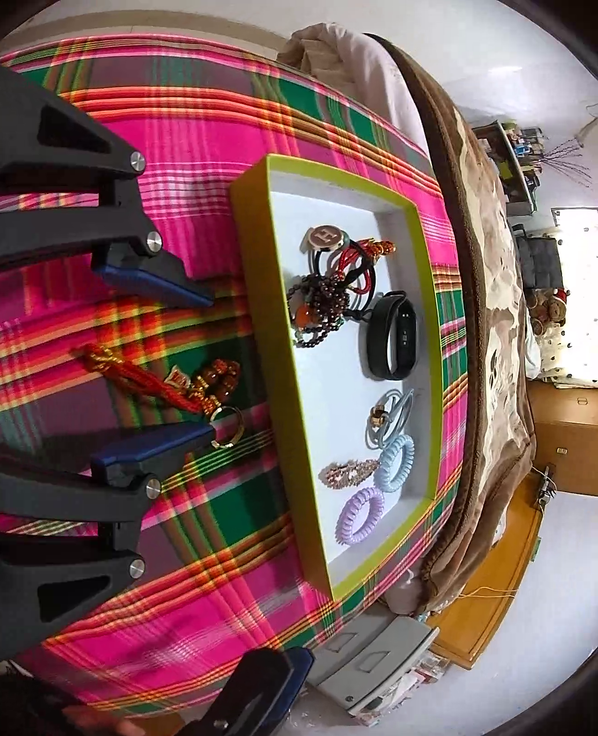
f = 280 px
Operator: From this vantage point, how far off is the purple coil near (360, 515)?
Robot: Approximately 206 mm.
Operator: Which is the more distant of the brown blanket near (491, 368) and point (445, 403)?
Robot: It's the brown blanket near (491, 368).
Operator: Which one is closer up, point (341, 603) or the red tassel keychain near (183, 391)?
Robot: The red tassel keychain near (183, 391) is nearer the lens.
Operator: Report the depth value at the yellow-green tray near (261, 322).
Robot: About 129 mm from the camera.
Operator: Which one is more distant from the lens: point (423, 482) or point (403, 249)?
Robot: Point (423, 482) is more distant.
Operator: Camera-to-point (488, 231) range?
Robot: 649 mm or so.
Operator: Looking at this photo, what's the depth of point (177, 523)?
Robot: About 120 mm.
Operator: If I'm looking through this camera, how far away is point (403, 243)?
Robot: Looks like 199 mm.
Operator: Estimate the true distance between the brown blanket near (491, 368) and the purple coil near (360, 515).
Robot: It's about 773 mm.
